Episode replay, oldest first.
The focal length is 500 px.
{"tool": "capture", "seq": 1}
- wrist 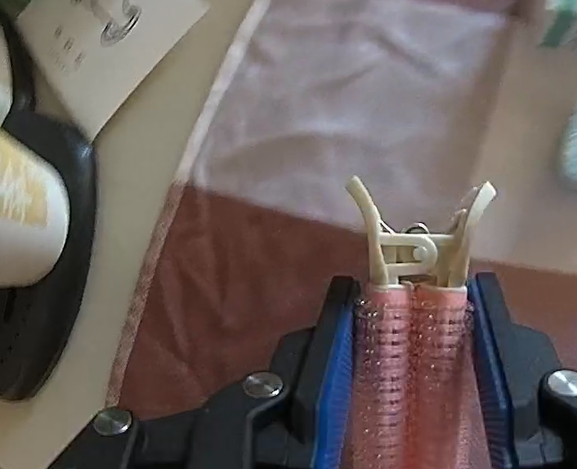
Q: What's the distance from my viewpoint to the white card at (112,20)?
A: 21.6 cm
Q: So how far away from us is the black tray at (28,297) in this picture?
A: 19.5 cm
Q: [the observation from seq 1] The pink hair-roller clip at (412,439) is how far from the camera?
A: 11.3 cm
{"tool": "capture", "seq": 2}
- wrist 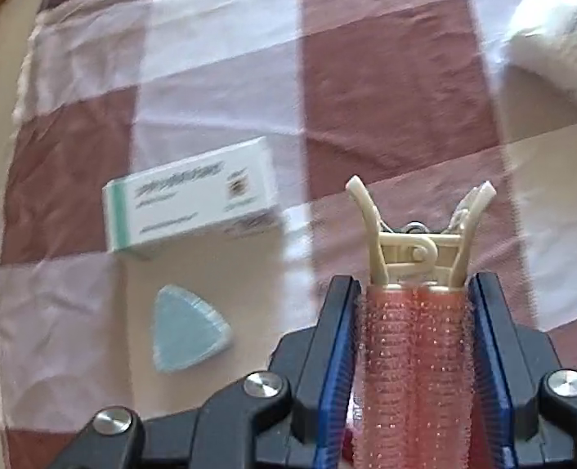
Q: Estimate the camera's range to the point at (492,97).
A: 25.3 cm
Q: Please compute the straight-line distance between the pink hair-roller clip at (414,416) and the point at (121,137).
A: 24.9 cm
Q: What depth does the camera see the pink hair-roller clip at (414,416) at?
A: 10.9 cm
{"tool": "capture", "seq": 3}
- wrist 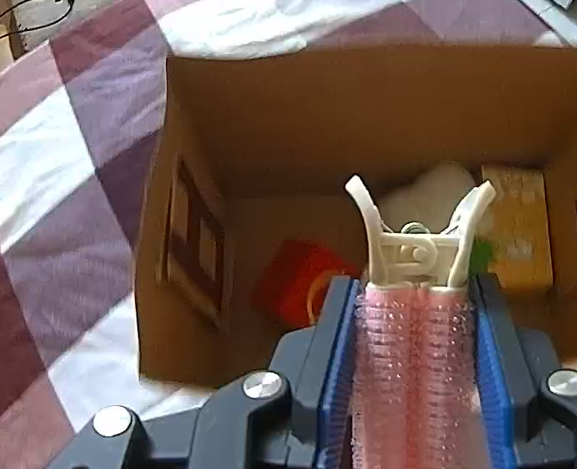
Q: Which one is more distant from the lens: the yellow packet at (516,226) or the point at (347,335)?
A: the yellow packet at (516,226)
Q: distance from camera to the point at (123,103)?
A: 40.3 cm
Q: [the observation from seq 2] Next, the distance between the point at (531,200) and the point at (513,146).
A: 3.1 cm
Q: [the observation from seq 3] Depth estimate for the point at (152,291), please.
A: 18.8 cm
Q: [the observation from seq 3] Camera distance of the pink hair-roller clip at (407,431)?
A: 10.3 cm
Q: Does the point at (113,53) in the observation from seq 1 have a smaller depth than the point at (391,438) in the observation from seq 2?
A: no
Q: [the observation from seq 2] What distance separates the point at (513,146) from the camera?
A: 24.4 cm
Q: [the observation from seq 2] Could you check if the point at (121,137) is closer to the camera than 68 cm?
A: yes
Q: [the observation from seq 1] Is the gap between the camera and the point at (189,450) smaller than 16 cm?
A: yes
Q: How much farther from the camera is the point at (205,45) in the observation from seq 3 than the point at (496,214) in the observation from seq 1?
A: 24.2 cm
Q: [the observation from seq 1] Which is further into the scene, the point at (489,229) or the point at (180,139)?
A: the point at (180,139)
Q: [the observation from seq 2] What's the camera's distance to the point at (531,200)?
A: 23.6 cm
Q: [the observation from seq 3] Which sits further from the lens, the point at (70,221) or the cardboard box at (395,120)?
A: the point at (70,221)
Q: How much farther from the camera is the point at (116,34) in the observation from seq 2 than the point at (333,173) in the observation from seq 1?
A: 13.0 cm
